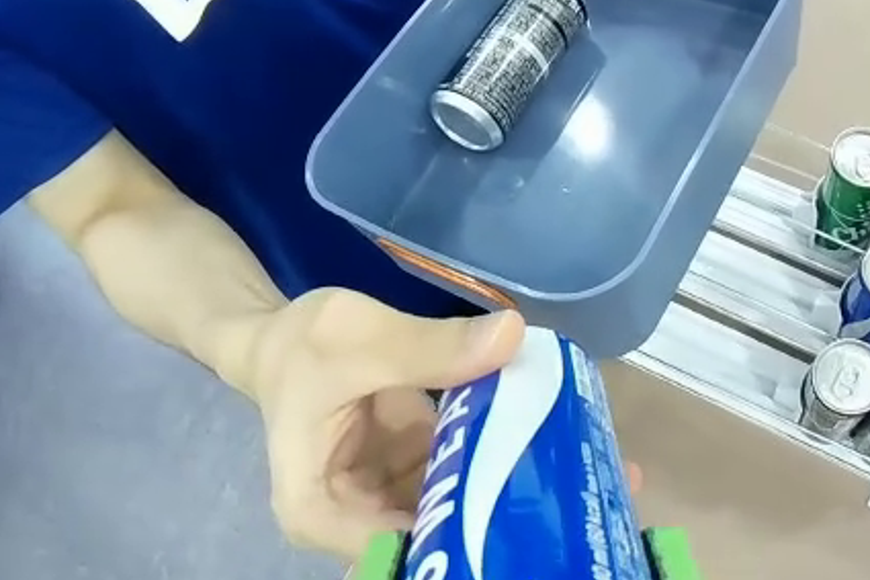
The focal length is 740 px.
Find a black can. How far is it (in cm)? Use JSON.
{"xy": [510, 58], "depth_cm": 42.2}
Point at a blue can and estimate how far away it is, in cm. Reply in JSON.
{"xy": [518, 513], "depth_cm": 12.6}
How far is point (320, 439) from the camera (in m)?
0.232
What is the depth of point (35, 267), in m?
2.079
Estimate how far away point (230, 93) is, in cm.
43.4
